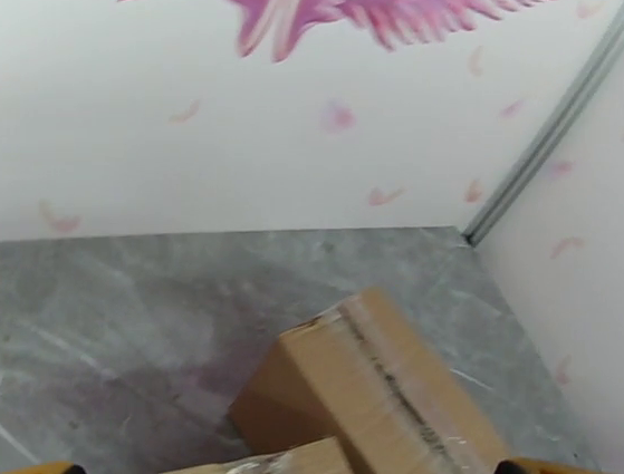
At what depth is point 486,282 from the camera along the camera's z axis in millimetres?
848

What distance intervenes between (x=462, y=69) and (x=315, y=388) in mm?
492

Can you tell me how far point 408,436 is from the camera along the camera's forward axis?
346mm

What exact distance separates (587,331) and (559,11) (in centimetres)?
56.8

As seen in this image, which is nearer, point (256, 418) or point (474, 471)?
point (474, 471)

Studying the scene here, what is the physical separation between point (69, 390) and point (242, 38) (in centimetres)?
40.1

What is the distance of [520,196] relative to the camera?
88.5cm

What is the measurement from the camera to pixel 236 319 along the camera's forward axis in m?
0.562

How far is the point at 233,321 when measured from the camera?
1.828ft

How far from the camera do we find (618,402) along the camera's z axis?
0.678m

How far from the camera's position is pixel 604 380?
2.328 ft

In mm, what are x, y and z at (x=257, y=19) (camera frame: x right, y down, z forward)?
(-54, -223, 441)

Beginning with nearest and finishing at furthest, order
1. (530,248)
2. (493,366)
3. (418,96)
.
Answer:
(418,96) < (493,366) < (530,248)

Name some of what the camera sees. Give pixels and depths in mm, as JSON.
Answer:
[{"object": "back wall", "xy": [194, 79], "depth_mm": 463}]

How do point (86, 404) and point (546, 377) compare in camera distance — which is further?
point (546, 377)

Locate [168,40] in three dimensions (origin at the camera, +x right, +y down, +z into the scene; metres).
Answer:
(-0.139, -0.194, 0.416)

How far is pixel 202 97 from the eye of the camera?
0.485 metres

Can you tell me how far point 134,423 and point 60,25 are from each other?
391 millimetres
